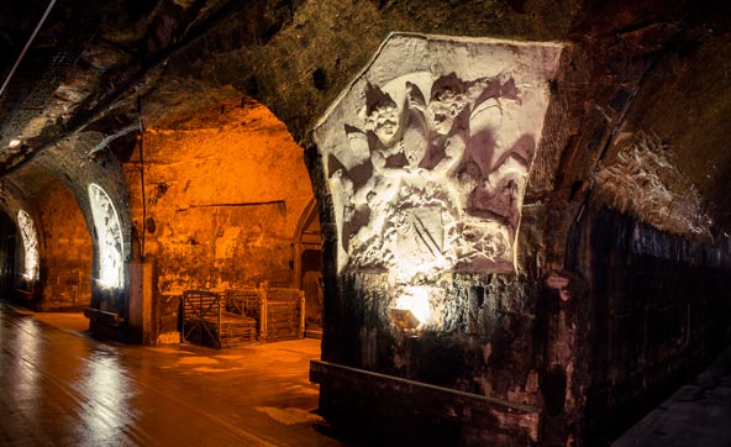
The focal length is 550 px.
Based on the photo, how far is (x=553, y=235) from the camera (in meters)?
4.28

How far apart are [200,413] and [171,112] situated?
547cm

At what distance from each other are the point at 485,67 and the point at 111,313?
34.2ft

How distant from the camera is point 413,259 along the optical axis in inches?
201

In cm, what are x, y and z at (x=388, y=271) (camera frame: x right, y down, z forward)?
(21, 46, 532)

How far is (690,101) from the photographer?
185 inches

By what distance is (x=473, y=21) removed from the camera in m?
4.46

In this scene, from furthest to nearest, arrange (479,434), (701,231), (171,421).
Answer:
1. (701,231)
2. (171,421)
3. (479,434)

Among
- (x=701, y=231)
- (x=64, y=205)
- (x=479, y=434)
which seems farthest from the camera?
(x=64, y=205)

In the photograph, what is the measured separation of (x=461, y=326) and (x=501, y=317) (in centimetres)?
39

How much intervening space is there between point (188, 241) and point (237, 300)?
69.1 inches

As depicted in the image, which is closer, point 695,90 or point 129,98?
point 695,90

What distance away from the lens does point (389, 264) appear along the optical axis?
5314 mm

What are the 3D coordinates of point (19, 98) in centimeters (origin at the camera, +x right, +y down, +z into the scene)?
(-508, -184, 774)

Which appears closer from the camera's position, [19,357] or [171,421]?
[171,421]

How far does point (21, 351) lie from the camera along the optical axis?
9.43 m

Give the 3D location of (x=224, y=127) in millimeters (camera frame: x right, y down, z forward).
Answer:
(-2694, -1813, 10274)

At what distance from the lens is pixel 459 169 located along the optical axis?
4.78m

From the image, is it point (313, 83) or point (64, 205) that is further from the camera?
point (64, 205)

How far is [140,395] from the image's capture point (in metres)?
6.59

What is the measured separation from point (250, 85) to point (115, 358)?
5782mm

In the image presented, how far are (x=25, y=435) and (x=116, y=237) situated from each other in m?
7.93

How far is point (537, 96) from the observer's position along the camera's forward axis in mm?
4356
